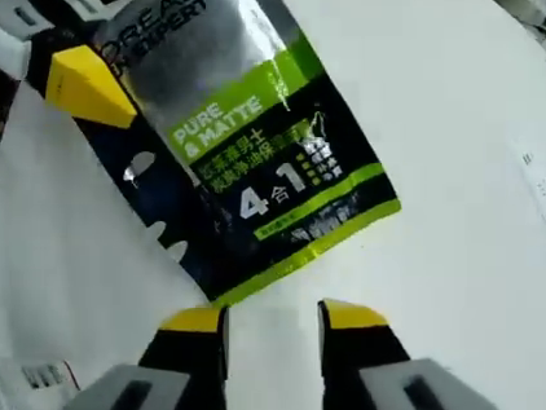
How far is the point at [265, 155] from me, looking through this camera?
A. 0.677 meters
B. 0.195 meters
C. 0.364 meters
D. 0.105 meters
D

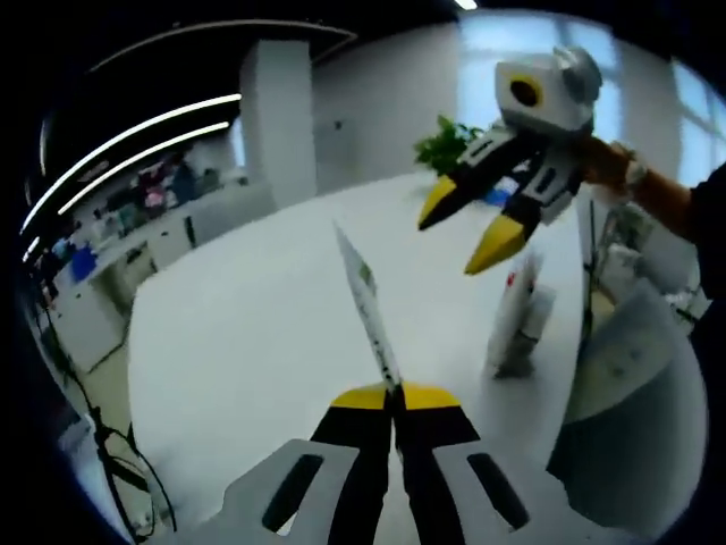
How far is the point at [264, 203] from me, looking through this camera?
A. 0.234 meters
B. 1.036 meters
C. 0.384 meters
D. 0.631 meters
B

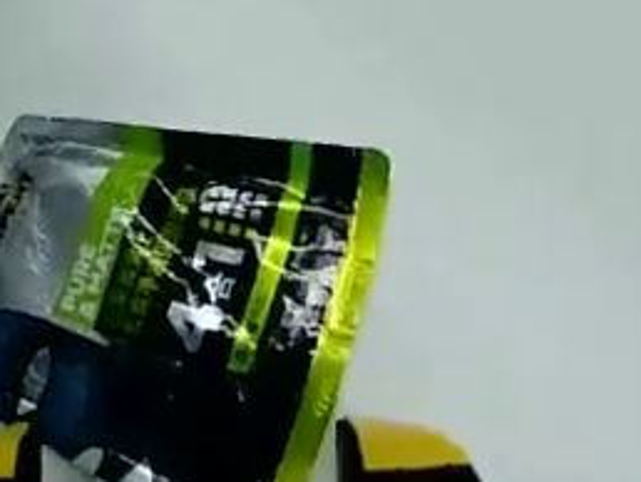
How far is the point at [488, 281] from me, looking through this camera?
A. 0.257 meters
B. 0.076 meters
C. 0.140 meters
C

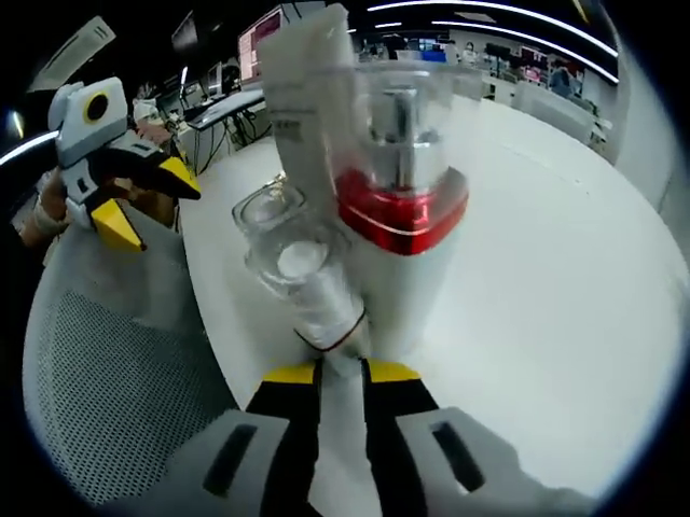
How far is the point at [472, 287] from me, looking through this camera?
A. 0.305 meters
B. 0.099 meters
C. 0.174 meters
C

